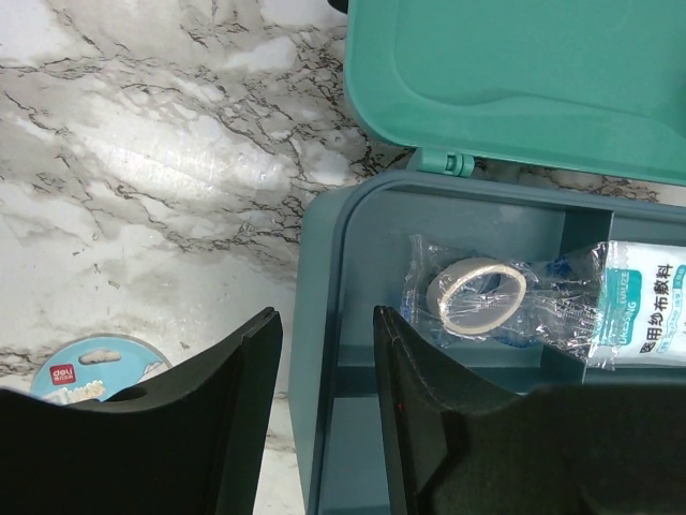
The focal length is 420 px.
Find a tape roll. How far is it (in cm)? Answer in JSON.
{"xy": [473, 322], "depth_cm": 15.9}
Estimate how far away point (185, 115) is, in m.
0.235
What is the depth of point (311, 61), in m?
0.246
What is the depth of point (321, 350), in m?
0.133
